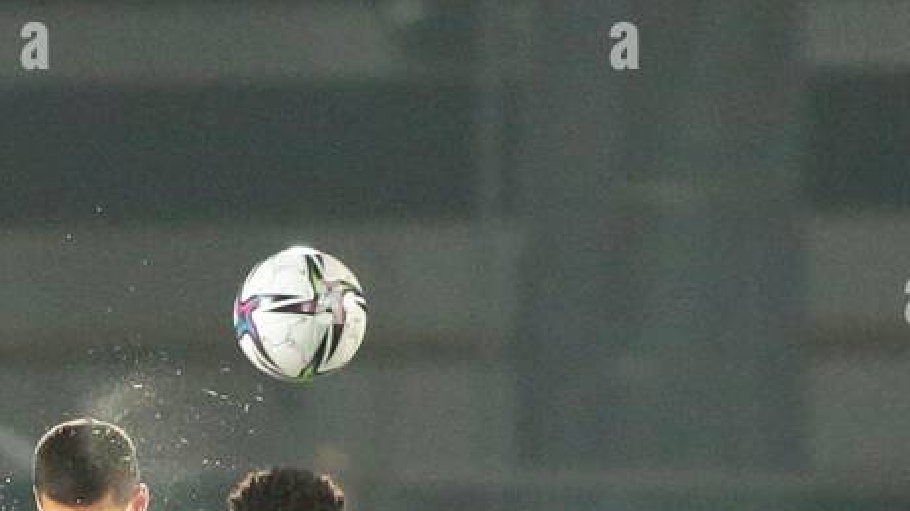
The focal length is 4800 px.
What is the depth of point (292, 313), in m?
10.695
